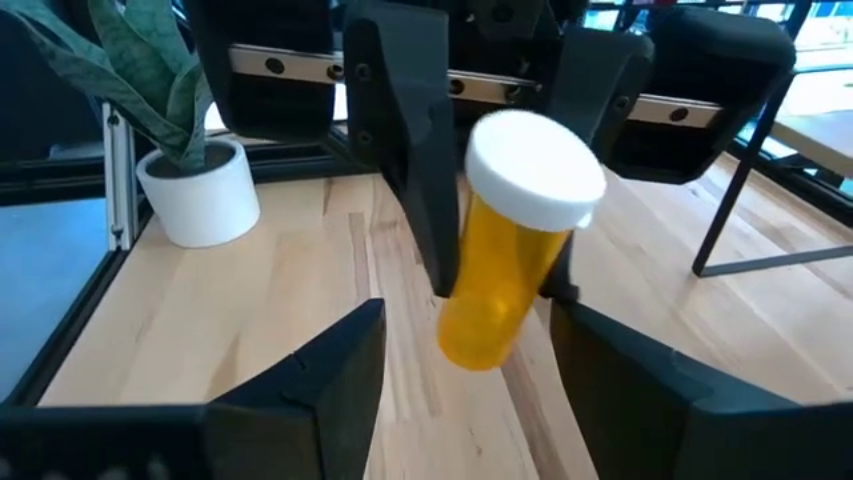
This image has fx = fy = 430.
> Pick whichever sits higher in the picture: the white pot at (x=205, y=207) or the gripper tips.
In the picture, the white pot at (x=205, y=207) appears higher than the gripper tips.
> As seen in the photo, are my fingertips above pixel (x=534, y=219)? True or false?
False.
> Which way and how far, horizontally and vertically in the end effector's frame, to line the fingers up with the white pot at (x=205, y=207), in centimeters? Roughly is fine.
You'd move 23 centimeters left and 6 centimeters down.
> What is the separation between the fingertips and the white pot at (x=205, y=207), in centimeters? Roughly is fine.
38 centimeters from the fingertips.
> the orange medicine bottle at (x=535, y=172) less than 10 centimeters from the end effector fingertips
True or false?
true
